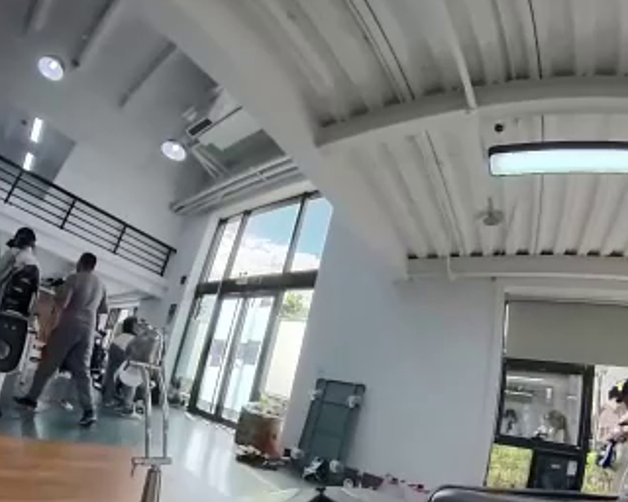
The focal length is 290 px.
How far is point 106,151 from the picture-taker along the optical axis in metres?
6.19

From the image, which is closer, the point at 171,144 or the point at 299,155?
the point at 299,155

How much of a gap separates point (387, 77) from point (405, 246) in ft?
6.36

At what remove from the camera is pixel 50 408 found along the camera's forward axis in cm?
248.4

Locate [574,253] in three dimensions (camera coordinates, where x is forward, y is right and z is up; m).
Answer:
(2.496, 2.599, 0.144)

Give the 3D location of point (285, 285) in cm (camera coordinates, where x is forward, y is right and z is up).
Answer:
(498.9, -47.9, -56.3)

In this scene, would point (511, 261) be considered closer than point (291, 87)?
No

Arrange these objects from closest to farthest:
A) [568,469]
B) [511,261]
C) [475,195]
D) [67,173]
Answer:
[568,469]
[475,195]
[511,261]
[67,173]

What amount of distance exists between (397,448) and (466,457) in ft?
2.28

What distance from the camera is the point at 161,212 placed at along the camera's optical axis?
7.20 meters

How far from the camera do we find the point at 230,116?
531.9cm

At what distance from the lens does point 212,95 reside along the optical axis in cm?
524.6

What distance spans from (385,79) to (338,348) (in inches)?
110.30

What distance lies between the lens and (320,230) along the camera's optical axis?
5.27 meters

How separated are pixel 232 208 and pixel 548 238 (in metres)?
6.04

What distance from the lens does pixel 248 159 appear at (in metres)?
6.46

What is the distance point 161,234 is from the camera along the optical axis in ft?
23.54
